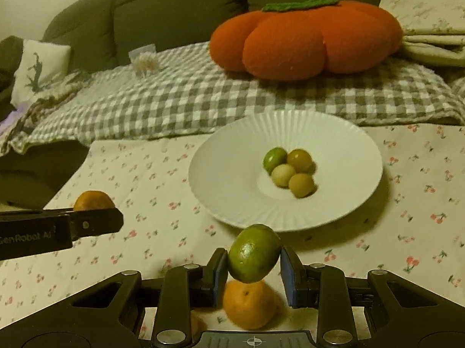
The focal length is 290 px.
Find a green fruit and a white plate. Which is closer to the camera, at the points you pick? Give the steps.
Green fruit: at (255, 248), depth ~ 13.0 cm
White plate: at (230, 182), depth ~ 32.0 cm
Comparison: 13.0 < 32.0
Closer: green fruit
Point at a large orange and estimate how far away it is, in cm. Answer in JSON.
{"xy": [249, 304], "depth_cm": 19.3}
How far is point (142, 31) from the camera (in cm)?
91.6
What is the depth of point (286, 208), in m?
0.28
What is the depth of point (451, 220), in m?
0.24
